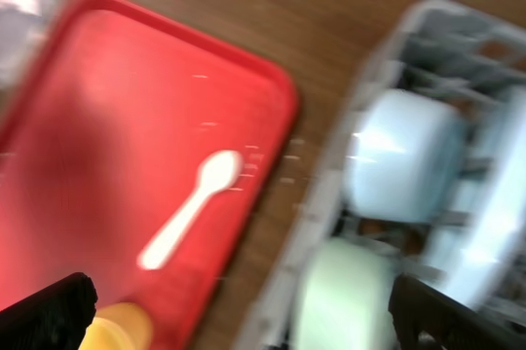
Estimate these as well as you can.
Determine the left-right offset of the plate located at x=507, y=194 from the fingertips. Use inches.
From here, 5.3 in right.
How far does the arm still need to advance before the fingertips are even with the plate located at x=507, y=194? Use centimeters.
6.9 cm ahead.
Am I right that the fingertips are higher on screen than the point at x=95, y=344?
Yes.
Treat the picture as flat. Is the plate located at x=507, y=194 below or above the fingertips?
In the picture, the plate located at x=507, y=194 is above the fingertips.
